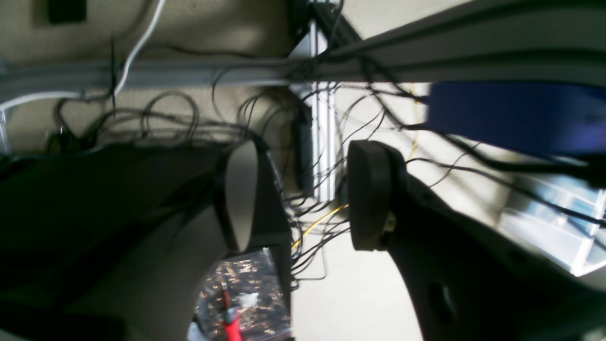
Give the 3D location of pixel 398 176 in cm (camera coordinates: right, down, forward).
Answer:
(3.0, 0.1, 8.5)

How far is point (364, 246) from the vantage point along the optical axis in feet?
0.31

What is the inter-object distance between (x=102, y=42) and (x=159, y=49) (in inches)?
3.44

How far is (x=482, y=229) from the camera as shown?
62 mm

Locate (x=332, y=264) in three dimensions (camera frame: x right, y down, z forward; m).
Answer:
(0.064, 0.238, 0.675)

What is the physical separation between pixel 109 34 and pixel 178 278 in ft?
1.75

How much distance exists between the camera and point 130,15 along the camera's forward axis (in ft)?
1.39

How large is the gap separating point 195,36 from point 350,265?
2.052 feet

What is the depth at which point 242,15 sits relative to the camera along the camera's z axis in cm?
45.6

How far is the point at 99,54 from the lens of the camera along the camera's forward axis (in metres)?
0.43

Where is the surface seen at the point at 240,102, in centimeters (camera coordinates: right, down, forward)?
(-13.4, -13.9, 50.7)

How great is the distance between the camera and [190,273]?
0.240 feet

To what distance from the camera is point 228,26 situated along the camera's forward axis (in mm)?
458

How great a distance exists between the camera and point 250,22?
46.1cm

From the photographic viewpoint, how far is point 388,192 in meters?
0.09

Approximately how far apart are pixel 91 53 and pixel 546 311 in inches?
23.84
